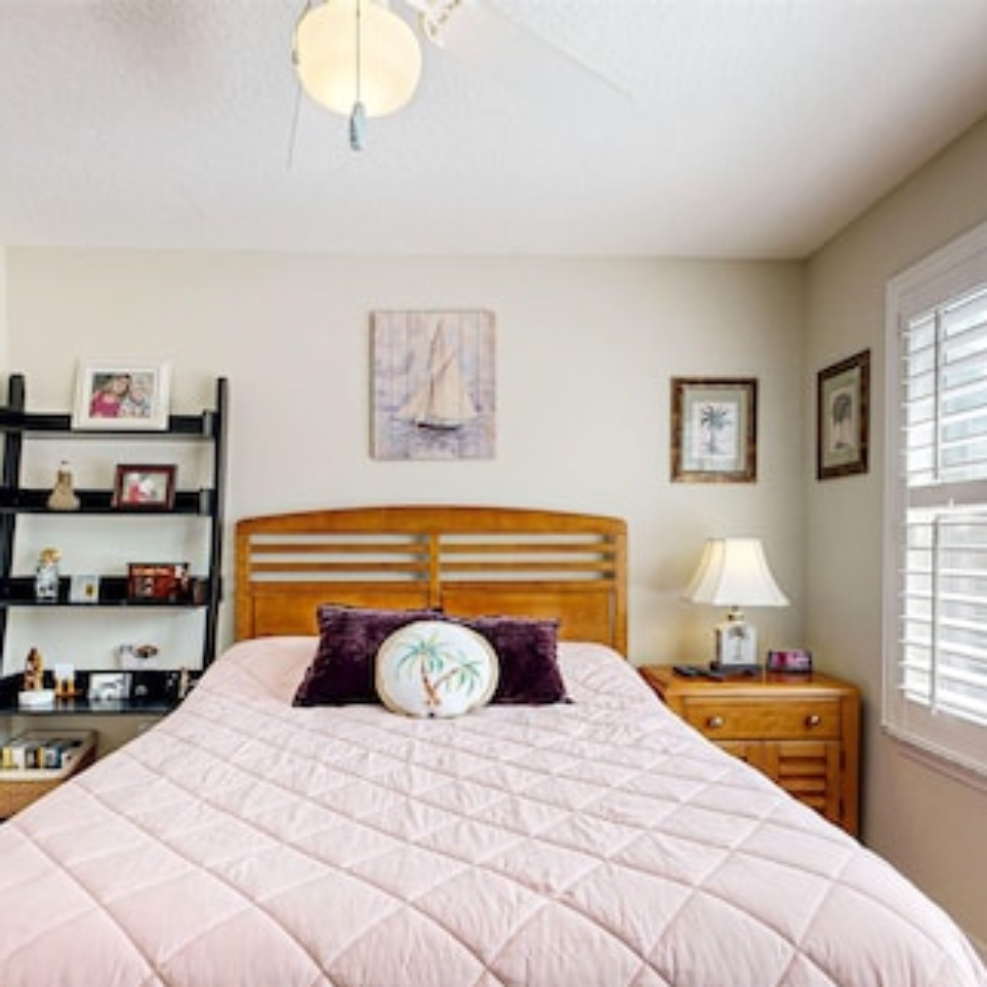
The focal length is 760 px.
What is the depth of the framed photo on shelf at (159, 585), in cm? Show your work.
Edges: (127, 582), (193, 582)
Real size ≈ 26.2 cm
Size in pixels = 193 − 127 = 66 px
Depth = focal length × real size ÷ size in pixels = 760 × 26.2 ÷ 66 = 301.7 cm
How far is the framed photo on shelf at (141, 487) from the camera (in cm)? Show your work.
Edges: (114, 487), (176, 487)
Real size ≈ 25.2 cm
Size in pixels = 176 − 114 = 62 px
Depth = focal length × real size ÷ size in pixels = 760 × 25.2 ÷ 62 = 308.9 cm
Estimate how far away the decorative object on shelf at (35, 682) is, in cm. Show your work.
Edges: (37, 646), (37, 710)
Real size ≈ 24.7 cm
Size in pixels = 710 − 646 = 64 px
Depth = focal length × real size ÷ size in pixels = 760 × 24.7 ÷ 64 = 293.3 cm
